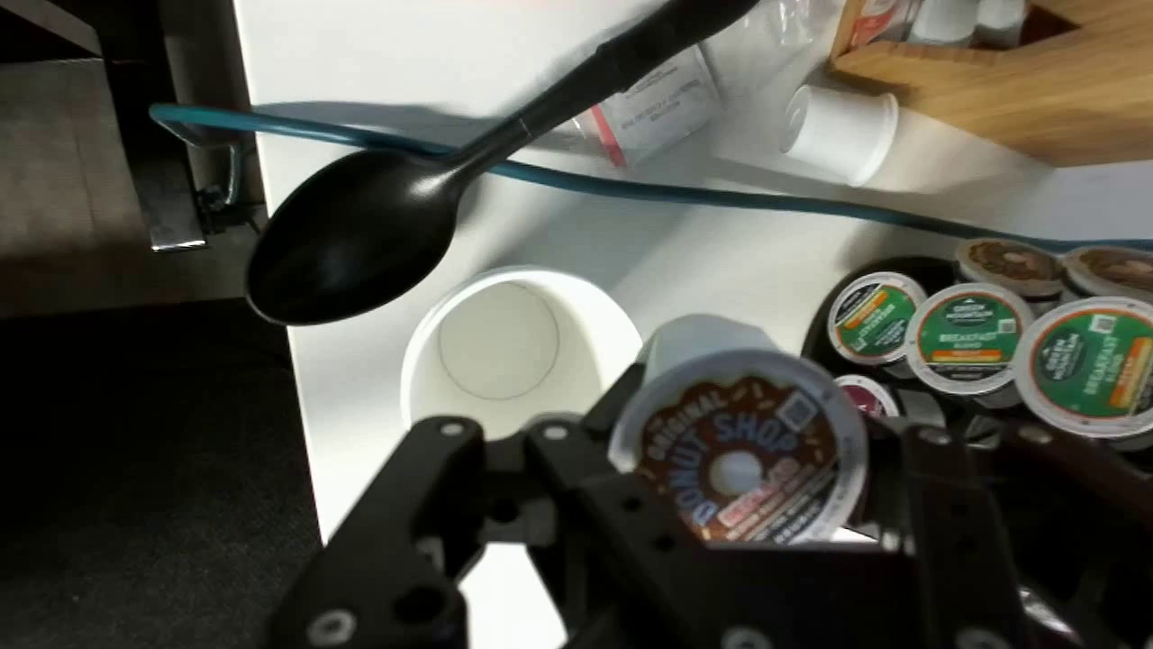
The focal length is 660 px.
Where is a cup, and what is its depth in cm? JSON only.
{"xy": [839, 123], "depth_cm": 33.3}
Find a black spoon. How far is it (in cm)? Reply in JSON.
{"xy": [358, 233], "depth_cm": 29.4}
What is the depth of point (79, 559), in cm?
112.2
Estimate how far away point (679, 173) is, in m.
0.359
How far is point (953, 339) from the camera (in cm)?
28.9
